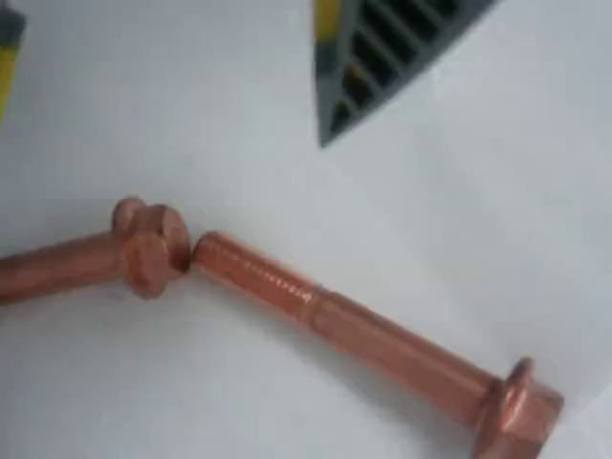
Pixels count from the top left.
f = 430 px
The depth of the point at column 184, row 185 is 18 cm.
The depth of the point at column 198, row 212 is 18 cm.
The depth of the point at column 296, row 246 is 19 cm.
